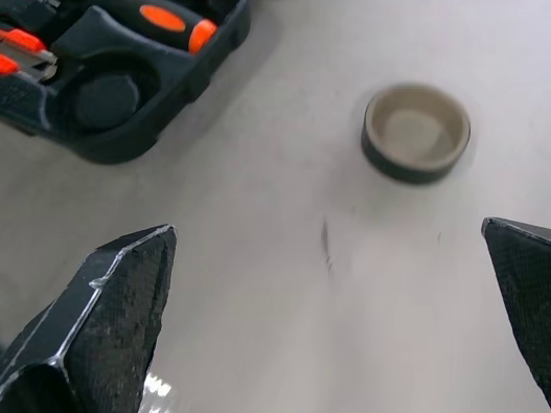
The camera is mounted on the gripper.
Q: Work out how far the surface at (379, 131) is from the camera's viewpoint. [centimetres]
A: 20.6 cm
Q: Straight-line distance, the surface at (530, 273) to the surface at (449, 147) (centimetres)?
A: 13.5 cm
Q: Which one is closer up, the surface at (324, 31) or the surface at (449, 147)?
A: the surface at (449, 147)
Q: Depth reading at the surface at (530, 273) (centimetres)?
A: 8.1 cm
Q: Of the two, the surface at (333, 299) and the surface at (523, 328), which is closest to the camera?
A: the surface at (523, 328)
